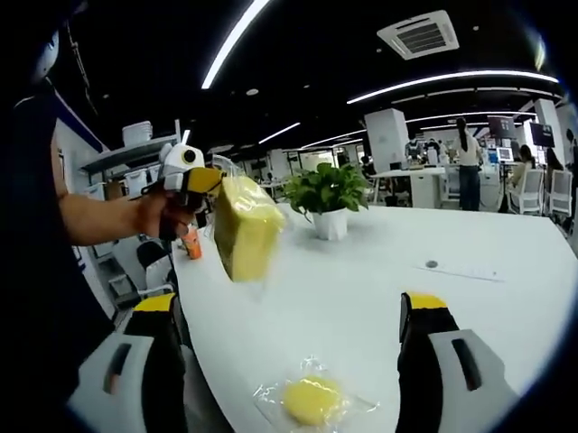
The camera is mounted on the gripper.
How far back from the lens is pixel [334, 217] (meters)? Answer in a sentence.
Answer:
As far as I can tell, pixel [334, 217] is 0.751 m from the camera.
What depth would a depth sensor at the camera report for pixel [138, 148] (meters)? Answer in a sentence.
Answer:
Pixel [138, 148] sits 1.582 m from the camera.
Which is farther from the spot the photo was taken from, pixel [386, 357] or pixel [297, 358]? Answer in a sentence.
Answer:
Of pixel [386, 357] and pixel [297, 358], the more distant from the viewpoint is pixel [297, 358].
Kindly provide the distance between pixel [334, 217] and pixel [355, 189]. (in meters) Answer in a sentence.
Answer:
Measured point to point, pixel [334, 217] and pixel [355, 189] are 0.142 m apart.
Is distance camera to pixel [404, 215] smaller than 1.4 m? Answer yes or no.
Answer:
Yes.
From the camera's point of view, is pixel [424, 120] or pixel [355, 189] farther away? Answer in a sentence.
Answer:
As for pixel [355, 189] and pixel [424, 120], the farther away is pixel [424, 120].
